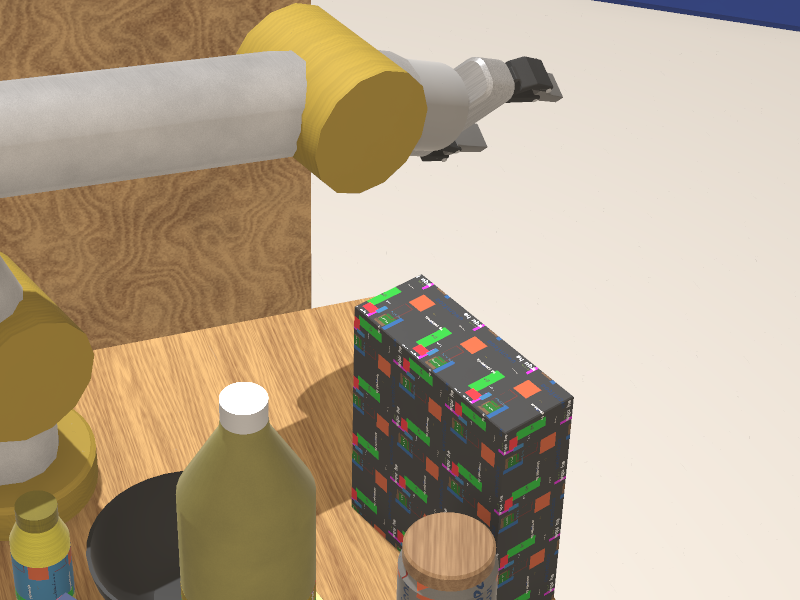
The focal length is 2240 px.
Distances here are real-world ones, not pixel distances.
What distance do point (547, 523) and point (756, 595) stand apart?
3.374ft

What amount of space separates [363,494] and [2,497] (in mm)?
271

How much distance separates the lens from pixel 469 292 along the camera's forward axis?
9.723 feet

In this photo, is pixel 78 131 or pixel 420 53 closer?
pixel 78 131

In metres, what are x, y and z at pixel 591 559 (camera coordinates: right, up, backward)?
(0.222, -0.301, -2.595)

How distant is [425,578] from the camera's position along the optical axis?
1.499 metres

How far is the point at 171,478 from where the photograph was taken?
1664 mm

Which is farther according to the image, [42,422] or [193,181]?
[193,181]

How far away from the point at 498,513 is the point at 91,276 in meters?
0.766

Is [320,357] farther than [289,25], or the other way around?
[320,357]

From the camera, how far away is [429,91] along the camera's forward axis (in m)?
1.722

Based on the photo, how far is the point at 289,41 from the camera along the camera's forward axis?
5.405 feet

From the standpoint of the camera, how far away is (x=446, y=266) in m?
3.005

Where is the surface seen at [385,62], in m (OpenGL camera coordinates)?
(-0.011, 0.173, -1.632)

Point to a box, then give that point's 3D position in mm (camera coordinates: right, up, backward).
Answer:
(457, 432), at (40, -92, -1545)

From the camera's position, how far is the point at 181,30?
204.7 centimetres

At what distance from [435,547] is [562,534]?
44.44 inches

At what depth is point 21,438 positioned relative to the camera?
64.31 inches
